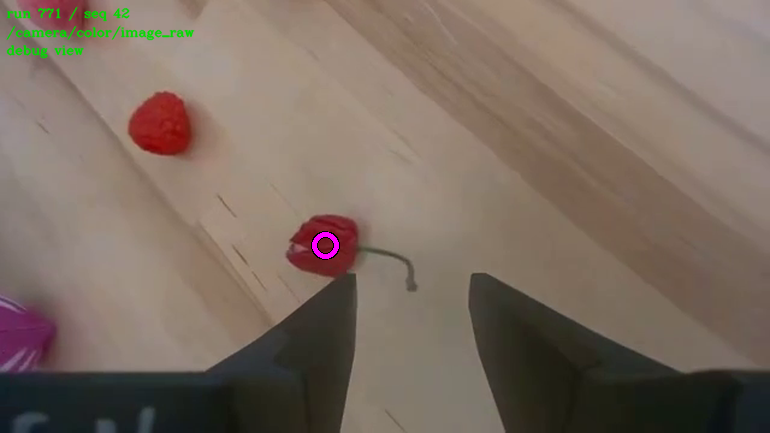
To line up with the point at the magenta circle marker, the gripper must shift left.
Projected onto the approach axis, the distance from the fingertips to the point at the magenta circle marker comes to 3.4 cm.
